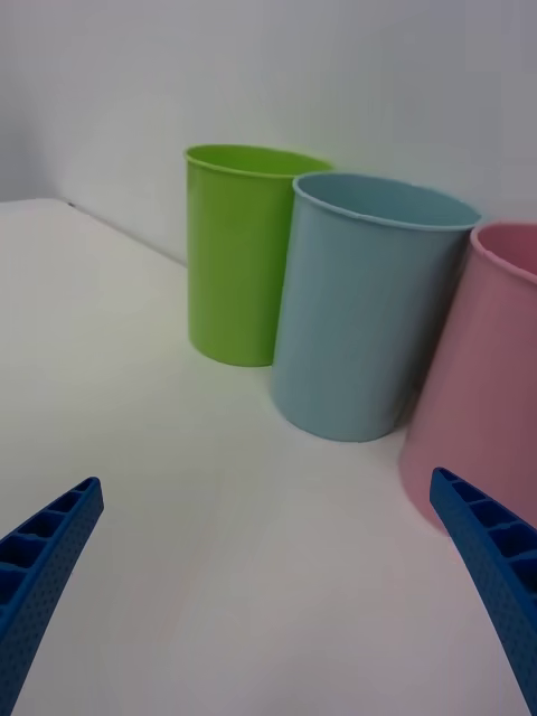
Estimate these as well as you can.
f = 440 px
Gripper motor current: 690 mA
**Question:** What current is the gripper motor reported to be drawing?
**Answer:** 690 mA

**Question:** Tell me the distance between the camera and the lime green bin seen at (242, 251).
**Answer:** Approximately 445 millimetres.

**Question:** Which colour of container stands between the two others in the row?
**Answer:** The light blue one

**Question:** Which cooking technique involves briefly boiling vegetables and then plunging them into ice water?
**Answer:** Blanching

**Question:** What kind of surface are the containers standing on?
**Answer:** They stand on a plain, flat white surface.

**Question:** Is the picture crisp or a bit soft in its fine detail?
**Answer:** It is a bit soft, with little fine detail.

